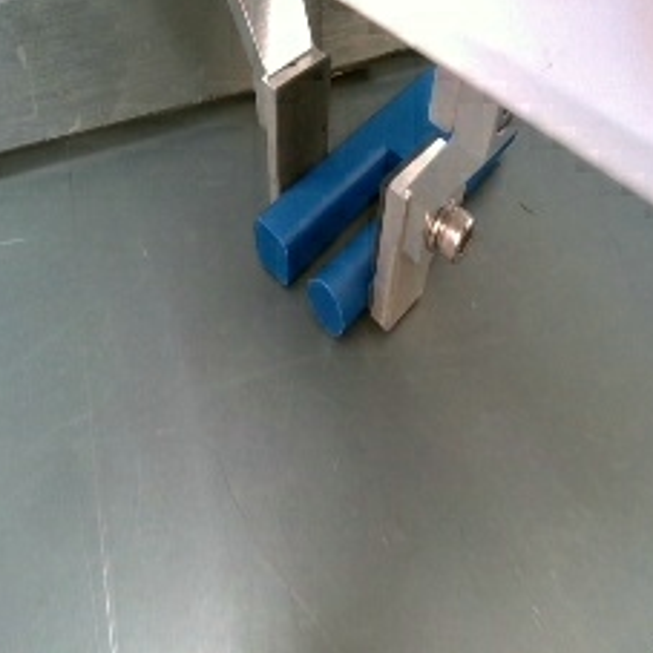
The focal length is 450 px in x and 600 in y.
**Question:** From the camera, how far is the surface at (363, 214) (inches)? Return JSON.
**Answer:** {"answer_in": 6.6}

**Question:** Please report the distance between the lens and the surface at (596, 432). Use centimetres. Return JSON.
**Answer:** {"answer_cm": 12.8}

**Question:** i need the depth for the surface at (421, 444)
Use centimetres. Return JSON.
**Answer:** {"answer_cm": 12.4}

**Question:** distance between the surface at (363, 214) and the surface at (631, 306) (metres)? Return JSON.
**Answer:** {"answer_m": 0.092}

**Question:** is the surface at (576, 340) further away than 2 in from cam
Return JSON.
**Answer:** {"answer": true}

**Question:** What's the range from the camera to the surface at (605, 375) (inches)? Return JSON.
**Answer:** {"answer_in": 5.4}

